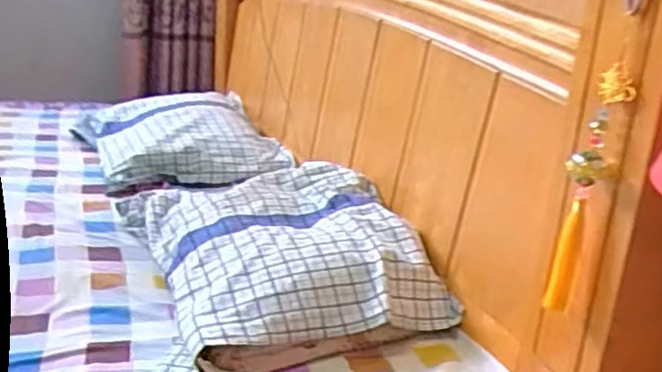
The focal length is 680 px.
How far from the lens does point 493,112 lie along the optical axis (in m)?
0.888

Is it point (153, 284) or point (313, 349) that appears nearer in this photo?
point (313, 349)

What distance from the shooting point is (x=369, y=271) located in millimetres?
898

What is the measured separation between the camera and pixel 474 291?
90.8 cm

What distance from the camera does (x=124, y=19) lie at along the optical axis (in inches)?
87.59

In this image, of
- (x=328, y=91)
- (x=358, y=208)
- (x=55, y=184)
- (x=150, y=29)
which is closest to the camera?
(x=358, y=208)

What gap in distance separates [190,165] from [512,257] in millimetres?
797

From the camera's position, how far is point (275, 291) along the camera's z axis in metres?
0.854

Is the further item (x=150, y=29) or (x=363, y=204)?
(x=150, y=29)

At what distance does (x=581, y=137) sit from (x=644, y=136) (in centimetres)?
5.7

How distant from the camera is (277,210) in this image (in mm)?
1079

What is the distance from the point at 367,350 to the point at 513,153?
31.4cm

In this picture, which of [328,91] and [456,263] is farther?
[328,91]

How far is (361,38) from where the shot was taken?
1.302 meters

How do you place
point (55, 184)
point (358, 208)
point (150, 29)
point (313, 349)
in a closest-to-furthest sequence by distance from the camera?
point (313, 349), point (358, 208), point (55, 184), point (150, 29)

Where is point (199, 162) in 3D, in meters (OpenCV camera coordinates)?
(-0.275, -0.050, 1.434)

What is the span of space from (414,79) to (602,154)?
57.8cm

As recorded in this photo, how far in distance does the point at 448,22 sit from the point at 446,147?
184 mm

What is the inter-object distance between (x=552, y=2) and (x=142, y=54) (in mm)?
1763

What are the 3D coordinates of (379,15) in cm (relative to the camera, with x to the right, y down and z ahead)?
(8.5, -29.6, 118.4)

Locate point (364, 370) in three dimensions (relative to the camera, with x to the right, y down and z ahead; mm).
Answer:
(40, 222, 820)

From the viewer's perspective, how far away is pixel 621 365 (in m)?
0.695

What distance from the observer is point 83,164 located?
153.7 cm
